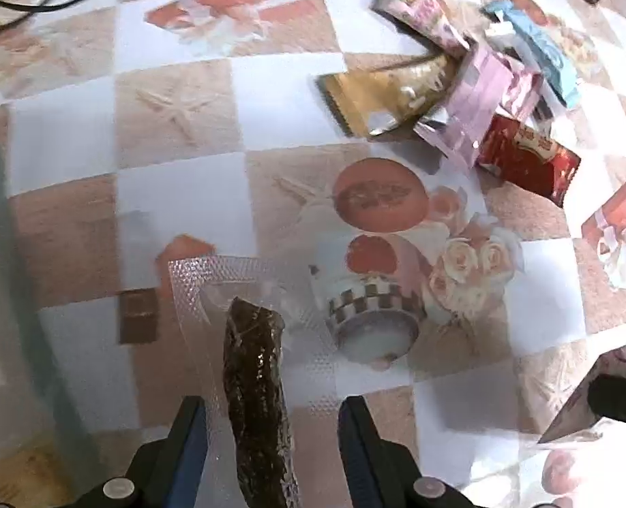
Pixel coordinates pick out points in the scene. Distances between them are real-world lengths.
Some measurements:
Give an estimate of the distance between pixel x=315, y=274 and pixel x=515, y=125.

15.6 cm

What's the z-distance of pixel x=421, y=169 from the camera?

23.3 cm

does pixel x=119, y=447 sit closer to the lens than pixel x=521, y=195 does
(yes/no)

yes

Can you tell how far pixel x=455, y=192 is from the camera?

23.5 cm

